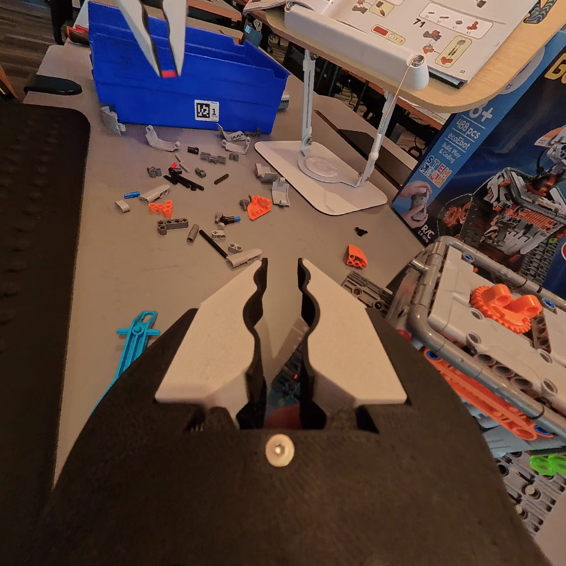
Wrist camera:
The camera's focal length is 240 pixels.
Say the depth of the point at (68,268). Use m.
The point at (68,268) is at a depth of 0.198 m.
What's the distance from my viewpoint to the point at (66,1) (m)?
In camera coordinates, the point at (66,1) has a depth of 1.412 m.
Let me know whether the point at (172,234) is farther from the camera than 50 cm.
No.
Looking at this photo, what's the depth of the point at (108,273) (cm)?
The point at (108,273) is at a depth of 21.3 cm.
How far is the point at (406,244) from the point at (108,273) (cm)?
The 3D distance between the point at (406,244) and the point at (108,273) comes to 37.0 cm.
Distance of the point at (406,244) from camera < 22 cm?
No.
